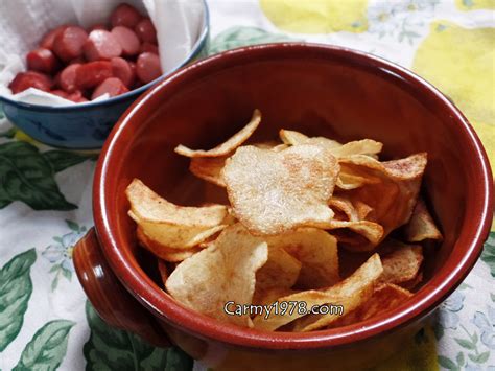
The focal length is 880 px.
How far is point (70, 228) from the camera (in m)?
0.530
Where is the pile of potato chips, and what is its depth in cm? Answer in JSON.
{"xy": [292, 229], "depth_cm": 41.4}
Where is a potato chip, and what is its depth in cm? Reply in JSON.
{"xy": [327, 296], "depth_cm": 39.2}
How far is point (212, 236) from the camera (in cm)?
44.3
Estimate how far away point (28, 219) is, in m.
0.537
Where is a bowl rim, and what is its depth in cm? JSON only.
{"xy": [293, 338], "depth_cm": 36.7}
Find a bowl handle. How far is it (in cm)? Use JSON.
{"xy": [113, 293], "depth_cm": 41.6}
